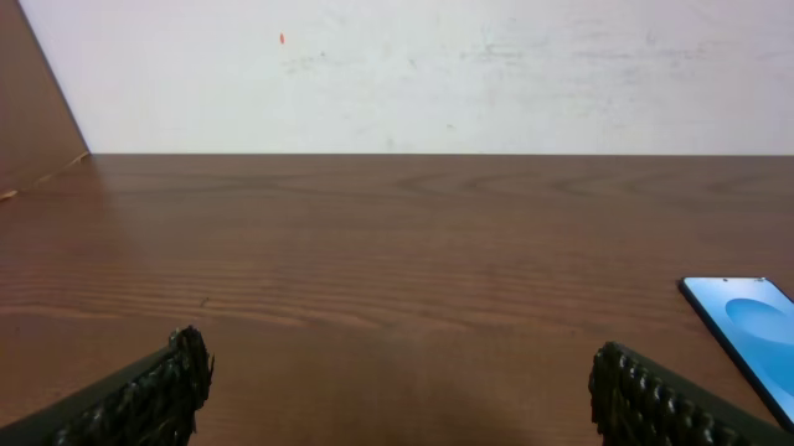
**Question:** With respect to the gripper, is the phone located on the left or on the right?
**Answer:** right

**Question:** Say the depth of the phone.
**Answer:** 31.6 cm

